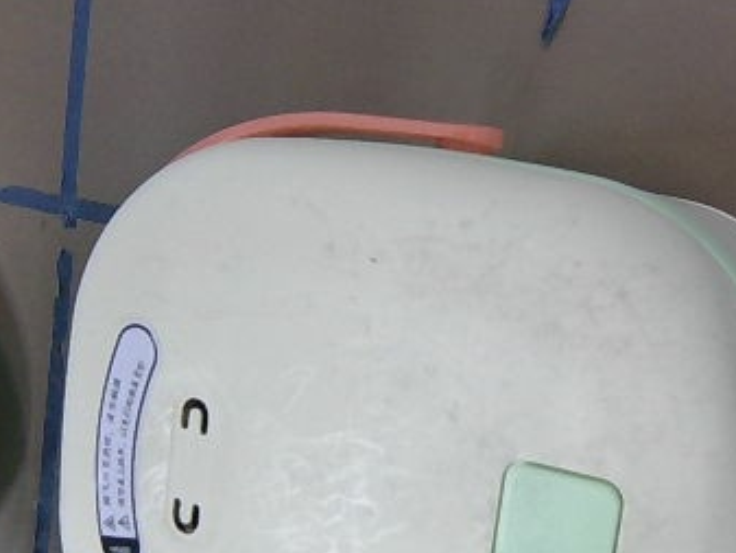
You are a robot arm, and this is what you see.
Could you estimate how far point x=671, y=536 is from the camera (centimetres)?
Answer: approx. 19.5 centimetres
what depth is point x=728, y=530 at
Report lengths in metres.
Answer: approx. 0.194 metres
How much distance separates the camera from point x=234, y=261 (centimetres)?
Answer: approx. 24.1 centimetres
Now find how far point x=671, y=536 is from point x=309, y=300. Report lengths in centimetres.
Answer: approx. 9.4 centimetres
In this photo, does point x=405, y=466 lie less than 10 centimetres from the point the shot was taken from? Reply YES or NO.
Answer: NO
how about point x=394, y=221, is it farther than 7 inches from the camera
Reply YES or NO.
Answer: YES
